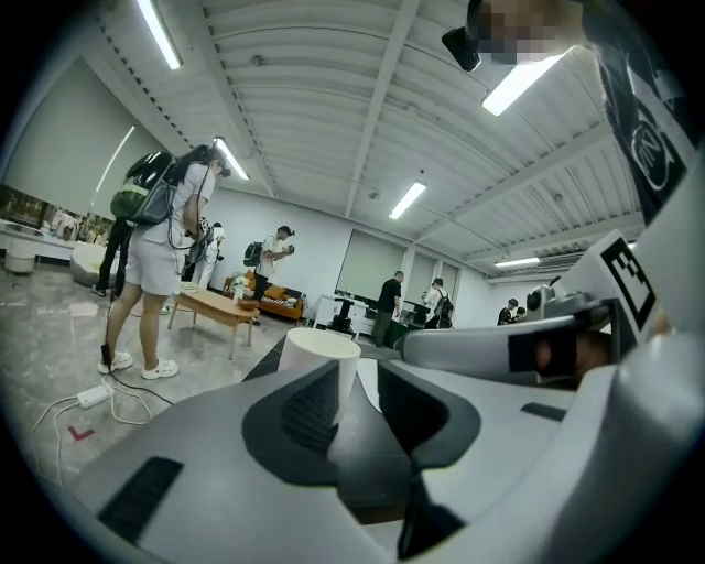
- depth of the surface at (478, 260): 382 cm
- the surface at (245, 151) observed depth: 217 cm
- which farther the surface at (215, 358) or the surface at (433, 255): The surface at (433, 255)
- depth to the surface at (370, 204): 337 cm
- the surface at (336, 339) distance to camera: 18 cm
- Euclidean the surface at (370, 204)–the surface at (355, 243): 111 cm
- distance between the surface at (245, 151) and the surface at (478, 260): 575 cm
